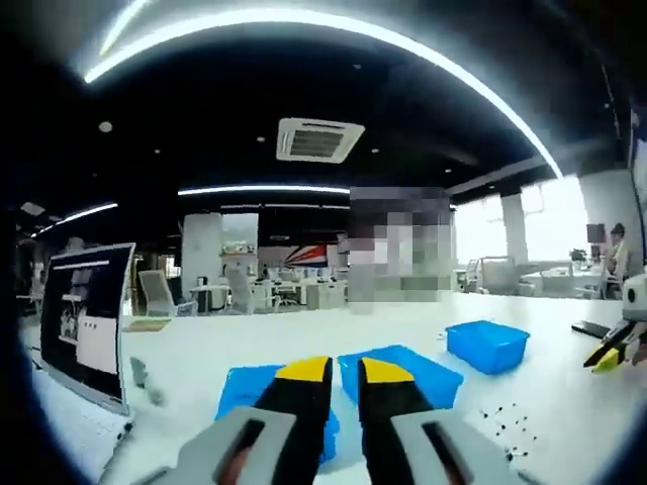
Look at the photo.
Measured from the camera, the closer of point x=433, y=377 and point x=258, y=182 is point x=433, y=377.
Between point x=249, y=185 and point x=348, y=150, the one more in the foreground is point x=348, y=150.
The distance of point x=229, y=231 from point x=433, y=377 is about 4.2 m.
Between point x=361, y=166 and point x=493, y=201, the greater distance from the camera belongs to point x=493, y=201.
The depth of point x=229, y=231 is 3.7 m.
